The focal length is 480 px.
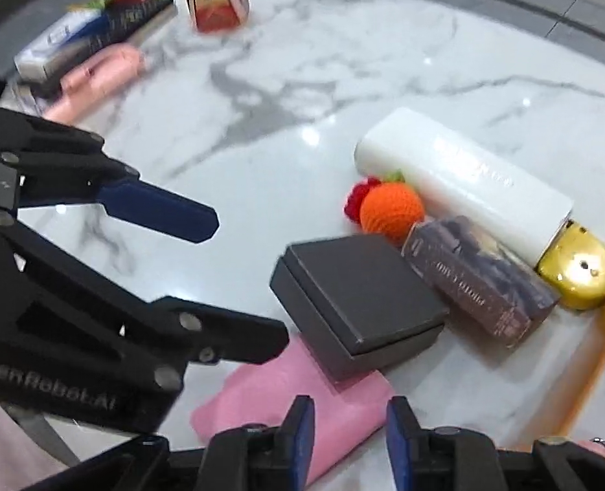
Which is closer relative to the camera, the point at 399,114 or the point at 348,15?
the point at 399,114

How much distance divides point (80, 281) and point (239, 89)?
370 millimetres

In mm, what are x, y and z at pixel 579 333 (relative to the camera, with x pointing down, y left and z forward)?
(53, -170, 262)

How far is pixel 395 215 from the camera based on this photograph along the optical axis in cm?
29.2

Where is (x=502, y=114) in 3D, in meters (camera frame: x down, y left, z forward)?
(-0.116, -0.168, 0.383)

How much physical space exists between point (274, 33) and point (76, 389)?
0.490 metres

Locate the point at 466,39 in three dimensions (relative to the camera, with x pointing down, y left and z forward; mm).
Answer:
(-220, -166, 457)

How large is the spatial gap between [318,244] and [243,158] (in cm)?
16.0

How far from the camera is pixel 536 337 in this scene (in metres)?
0.266

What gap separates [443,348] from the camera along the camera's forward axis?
272mm

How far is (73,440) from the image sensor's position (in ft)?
0.909

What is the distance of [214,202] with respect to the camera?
1.210 feet

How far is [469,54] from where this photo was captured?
0.440 meters

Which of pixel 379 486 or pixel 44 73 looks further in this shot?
pixel 44 73

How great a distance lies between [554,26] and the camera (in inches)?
45.53

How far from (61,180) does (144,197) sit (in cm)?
3.6

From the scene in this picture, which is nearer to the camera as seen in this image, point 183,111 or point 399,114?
point 399,114

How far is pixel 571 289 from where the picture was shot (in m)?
0.262

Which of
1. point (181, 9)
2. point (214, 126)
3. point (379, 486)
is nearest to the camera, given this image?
point (379, 486)

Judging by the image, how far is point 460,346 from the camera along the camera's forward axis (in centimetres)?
27.1

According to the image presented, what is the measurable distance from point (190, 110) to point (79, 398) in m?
0.388

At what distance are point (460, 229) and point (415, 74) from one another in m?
0.212

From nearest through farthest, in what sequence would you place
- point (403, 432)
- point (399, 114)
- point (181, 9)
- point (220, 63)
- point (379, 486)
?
1. point (403, 432)
2. point (379, 486)
3. point (399, 114)
4. point (220, 63)
5. point (181, 9)
